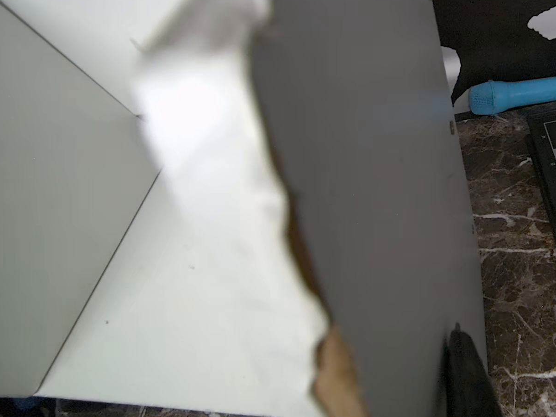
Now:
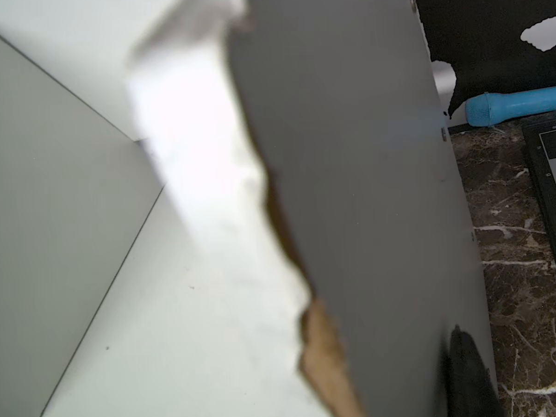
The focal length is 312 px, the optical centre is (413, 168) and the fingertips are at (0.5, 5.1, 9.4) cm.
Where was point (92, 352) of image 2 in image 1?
[91, 325]
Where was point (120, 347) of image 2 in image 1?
[118, 322]
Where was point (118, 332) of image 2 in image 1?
[117, 307]
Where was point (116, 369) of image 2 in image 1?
[115, 343]
